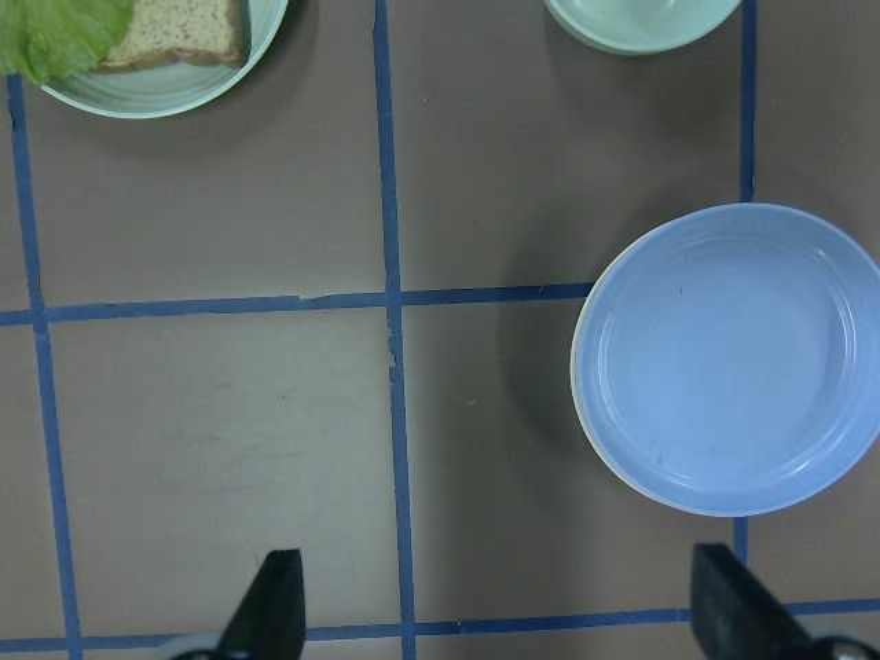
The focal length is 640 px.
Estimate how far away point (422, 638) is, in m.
0.47
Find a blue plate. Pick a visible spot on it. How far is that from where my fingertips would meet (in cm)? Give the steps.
Where the fingertips would meet: pixel (492, 560), depth ≈ 16.0 cm
Blue plate: pixel (722, 358), depth ≈ 43.9 cm
Ahead = object depth - fingertip depth = 43.9 - 16.0 = 27.9 cm
Right of the fingertips ≈ 17.9 cm
Down from the fingertips ≈ -3.8 cm
Straight-line distance = √(ahead² + right² + down²) = √(27.9² + 17.9² + (-3.8)²) = 33.4 cm
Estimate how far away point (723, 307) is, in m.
0.43
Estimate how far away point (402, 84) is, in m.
0.42
